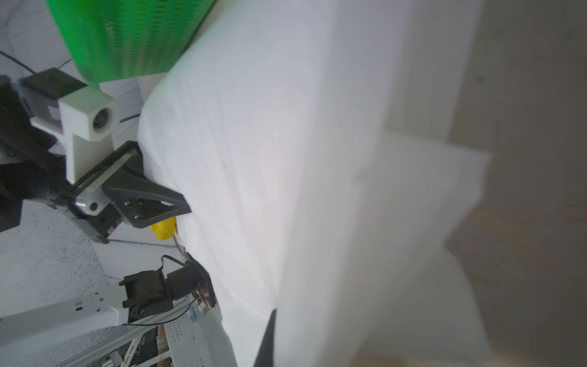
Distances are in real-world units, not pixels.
The straight-line distance between the point at 180,338 and the point at 52,74 is 797 mm.
The point at 140,211 is farther from the camera than the point at 52,74 by 57 mm.
The camera's distance to the point at 117,24 comes out to 130 mm.
The depth of the point at 288,349 is 69 mm.
The range from the camera to the point at 492,141 is 59 mm.
Of the point at 180,338 and the point at 150,172, the shallower in depth is the point at 150,172.
